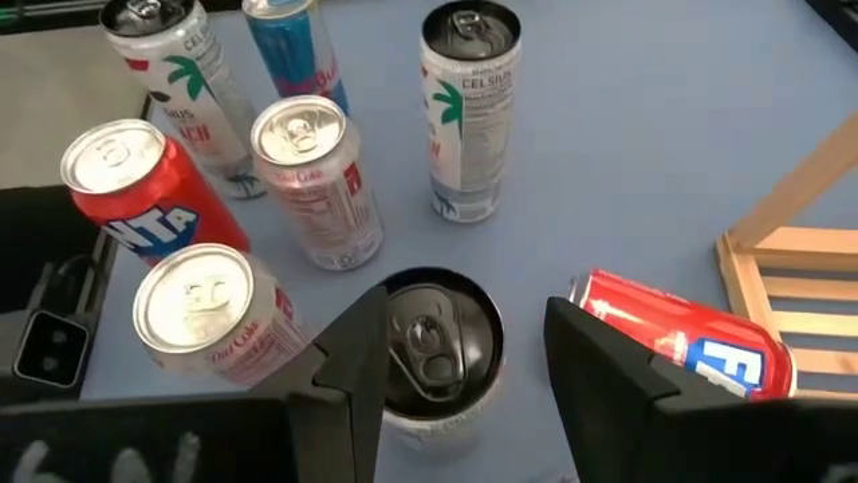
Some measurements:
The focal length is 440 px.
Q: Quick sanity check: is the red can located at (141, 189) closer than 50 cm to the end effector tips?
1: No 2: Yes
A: 2
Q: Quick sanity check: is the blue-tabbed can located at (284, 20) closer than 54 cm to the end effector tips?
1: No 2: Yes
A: 2
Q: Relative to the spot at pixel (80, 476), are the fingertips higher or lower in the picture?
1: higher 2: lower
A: 1
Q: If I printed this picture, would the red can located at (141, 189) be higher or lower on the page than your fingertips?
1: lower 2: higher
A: 2
